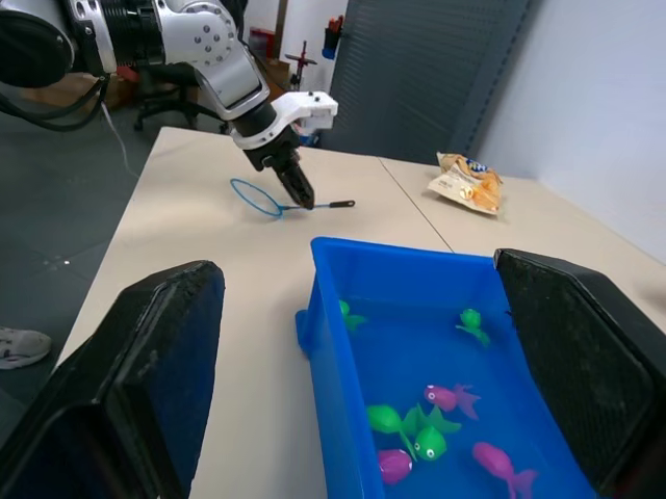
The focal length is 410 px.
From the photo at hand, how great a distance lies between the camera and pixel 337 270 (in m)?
0.322

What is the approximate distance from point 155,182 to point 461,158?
498 mm

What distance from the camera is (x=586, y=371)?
6.7 cm

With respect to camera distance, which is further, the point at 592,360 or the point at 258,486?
the point at 258,486

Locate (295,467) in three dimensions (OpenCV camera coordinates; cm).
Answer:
(-2.1, 12.8, 23.4)

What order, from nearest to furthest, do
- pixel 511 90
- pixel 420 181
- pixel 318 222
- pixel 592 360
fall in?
pixel 592 360
pixel 318 222
pixel 420 181
pixel 511 90

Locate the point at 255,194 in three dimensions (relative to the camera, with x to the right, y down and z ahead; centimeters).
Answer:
(-9.8, -6.6, 52.5)

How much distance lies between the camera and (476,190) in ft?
2.208

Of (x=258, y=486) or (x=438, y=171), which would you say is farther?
(x=438, y=171)

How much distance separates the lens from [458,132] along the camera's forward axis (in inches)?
42.27

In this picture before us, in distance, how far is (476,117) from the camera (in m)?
1.054

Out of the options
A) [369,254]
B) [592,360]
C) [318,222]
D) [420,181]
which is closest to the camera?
[592,360]

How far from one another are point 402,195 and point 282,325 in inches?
15.21

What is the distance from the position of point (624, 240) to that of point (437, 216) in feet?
1.229

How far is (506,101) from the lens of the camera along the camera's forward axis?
3.368ft

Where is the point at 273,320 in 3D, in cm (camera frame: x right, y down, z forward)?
(-4.8, 6.1, 33.5)

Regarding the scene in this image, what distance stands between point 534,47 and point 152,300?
44.32 inches

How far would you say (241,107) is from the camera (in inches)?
15.82

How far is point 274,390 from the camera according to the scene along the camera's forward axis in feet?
0.908

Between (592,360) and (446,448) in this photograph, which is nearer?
(592,360)

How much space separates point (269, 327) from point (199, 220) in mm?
175

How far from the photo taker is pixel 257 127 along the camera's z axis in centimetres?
42.2

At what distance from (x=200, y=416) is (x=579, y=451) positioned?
0.223ft
